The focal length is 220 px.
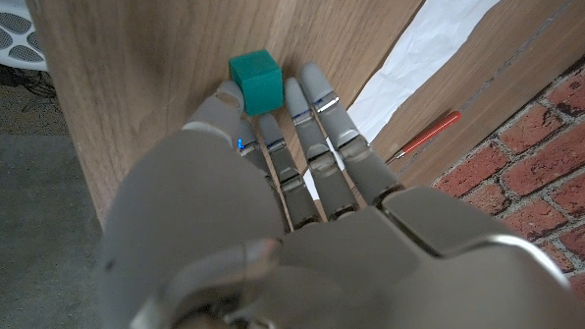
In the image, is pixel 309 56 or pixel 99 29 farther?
pixel 309 56

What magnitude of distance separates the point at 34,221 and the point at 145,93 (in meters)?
1.080

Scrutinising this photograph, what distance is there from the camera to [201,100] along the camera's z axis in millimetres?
147

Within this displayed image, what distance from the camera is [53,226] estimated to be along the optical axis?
2.496 feet

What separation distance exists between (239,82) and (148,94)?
0.187ft

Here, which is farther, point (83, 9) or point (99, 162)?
point (99, 162)

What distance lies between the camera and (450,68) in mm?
264

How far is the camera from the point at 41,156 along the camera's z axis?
874 millimetres

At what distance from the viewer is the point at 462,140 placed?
489 mm

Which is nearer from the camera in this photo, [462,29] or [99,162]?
[99,162]

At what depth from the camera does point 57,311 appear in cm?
64.0

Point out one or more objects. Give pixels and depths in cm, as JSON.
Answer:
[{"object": "small teal block", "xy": [255, 81], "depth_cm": 12.2}]

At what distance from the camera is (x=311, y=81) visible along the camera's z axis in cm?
13.1

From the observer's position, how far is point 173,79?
0.423ft

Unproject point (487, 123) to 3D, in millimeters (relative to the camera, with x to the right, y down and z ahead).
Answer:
(402, -78, 476)

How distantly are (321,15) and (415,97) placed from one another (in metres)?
0.184

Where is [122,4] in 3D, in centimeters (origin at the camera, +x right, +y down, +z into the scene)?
(-7.8, -6.7, 9.7)

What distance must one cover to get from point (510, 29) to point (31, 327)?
4.008ft
